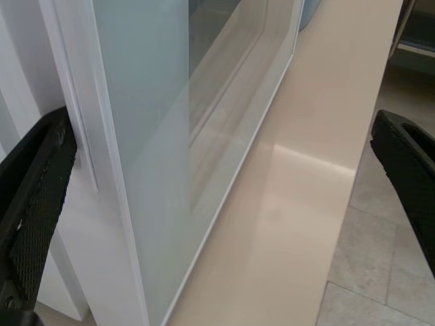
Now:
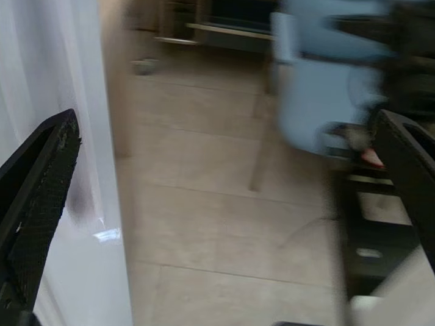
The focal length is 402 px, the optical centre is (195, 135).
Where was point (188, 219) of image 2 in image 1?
[357, 241]
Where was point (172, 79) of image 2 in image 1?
hidden
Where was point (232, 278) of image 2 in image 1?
[402, 318]
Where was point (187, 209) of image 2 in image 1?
[357, 230]
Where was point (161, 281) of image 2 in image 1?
[324, 298]
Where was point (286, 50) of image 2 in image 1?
out of view
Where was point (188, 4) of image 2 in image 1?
hidden
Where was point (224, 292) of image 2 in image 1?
out of view
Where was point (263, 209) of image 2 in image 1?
out of view
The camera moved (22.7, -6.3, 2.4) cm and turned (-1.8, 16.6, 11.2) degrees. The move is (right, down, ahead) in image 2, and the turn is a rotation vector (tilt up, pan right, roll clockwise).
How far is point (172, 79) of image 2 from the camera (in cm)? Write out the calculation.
Same point in image 1: hidden, so can't triangulate
Estimated depth ~ 203.8 cm
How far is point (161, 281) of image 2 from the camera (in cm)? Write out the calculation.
Same point in image 1: (324, 298)
Lens distortion: small
With the camera's turn undone = (324, 298) rotated by (1.8, -16.6, -11.2) degrees = (229, 259)
Disparity in x = 229 - 161 = 68 px
Pixels from centre = 229 - 195 = 34 px
Depth = (focal length * move right - pixels from centre * move ahead) / disparity = (402 * 22.7 - 34 * 2.4) / 68 = (9125.4 - 81.6) / 68 = 9043.8 / 68 = 133.0 cm
